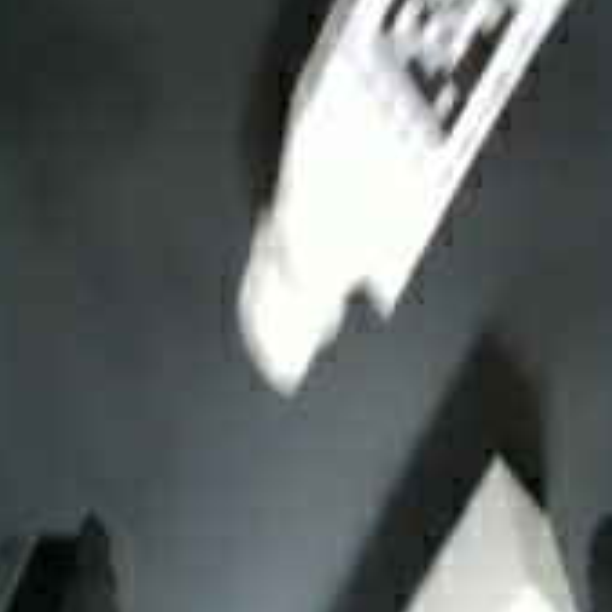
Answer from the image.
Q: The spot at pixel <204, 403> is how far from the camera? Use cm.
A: around 16.8cm
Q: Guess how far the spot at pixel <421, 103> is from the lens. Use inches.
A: around 4.5in
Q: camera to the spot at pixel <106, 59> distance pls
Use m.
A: around 0.145m
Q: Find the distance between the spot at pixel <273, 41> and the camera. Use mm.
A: around 143mm
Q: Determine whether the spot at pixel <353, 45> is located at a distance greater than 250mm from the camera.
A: no
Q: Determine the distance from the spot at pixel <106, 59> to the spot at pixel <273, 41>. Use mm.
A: around 43mm
